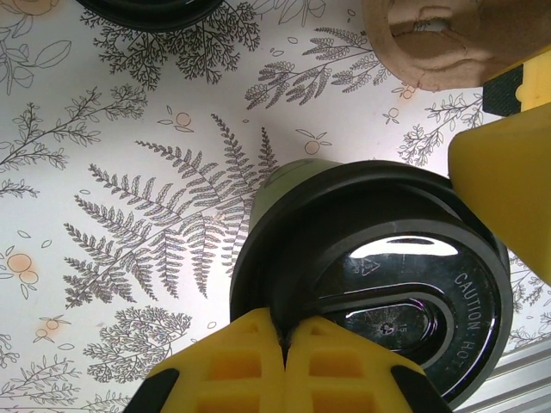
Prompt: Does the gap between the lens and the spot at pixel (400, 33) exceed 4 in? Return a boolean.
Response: true

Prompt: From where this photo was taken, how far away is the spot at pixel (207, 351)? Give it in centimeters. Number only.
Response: 7.0

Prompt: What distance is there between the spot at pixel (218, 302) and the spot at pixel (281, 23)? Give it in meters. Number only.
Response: 0.168

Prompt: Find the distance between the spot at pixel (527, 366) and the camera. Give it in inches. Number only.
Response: 10.6

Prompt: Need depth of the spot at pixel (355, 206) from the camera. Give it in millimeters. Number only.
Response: 86

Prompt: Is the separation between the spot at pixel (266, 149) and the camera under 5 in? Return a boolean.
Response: false

